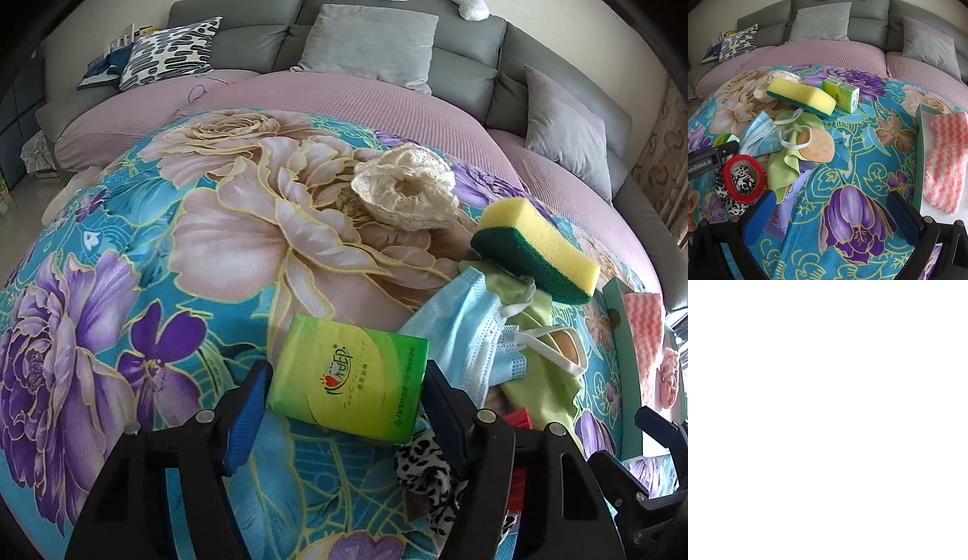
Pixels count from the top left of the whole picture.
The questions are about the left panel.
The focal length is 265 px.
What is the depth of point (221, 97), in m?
0.38
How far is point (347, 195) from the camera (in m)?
0.21
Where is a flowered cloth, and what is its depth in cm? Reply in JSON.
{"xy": [130, 267], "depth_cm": 14.4}
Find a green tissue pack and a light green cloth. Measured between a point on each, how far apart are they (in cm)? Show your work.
Green tissue pack: pixel (349, 380), depth ~ 10.2 cm
Light green cloth: pixel (542, 380), depth ~ 12.7 cm
Gap in the image plane ~ 12.6 cm
Depth gap = 12.7 - 10.2 = 2.5 cm
Straight-line distance = sqrt(gap in the image plane**2 + depth gap**2) = sqrt(12.6**2 + 2.5**2) = 12.8 cm
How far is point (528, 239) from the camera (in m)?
0.13
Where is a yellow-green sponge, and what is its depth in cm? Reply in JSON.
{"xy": [538, 255], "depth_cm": 13.1}
